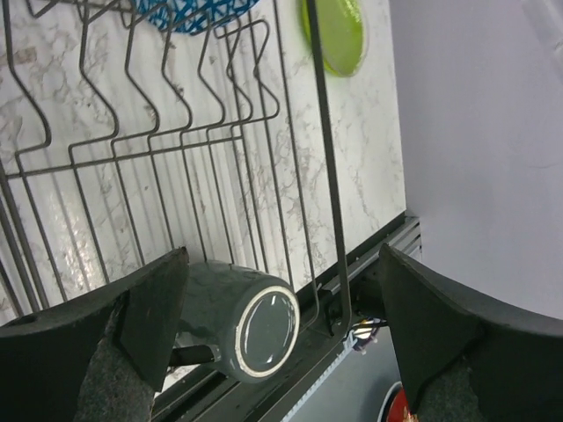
How should I move, left or right, to get my gripper in line with the dish rack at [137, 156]?
Answer:
Confirmed: left.
how far left or right do the fingers have to go to be in line with the blue patterned bowl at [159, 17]
Answer:
From here, 100 mm left.
how far do the fingers have to go forward to get to the dish rack
Answer:
Still 145 mm.
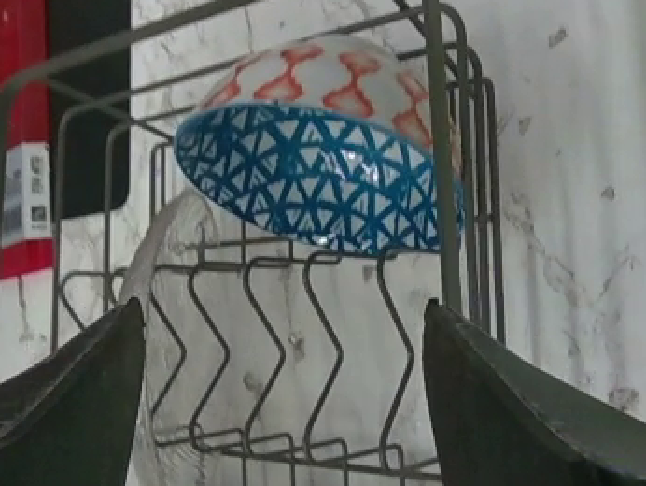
How should I move, left or right, to get my gripper in line with the bowl at [308, 139]?
Answer:
Confirmed: right.
how far left or right do the fingers have to go to be in line with the dish rack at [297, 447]
Answer:
From here, 6 mm right.
how far do the fingers have to go forward to get to the dish rack
Answer:
Still 75 mm.
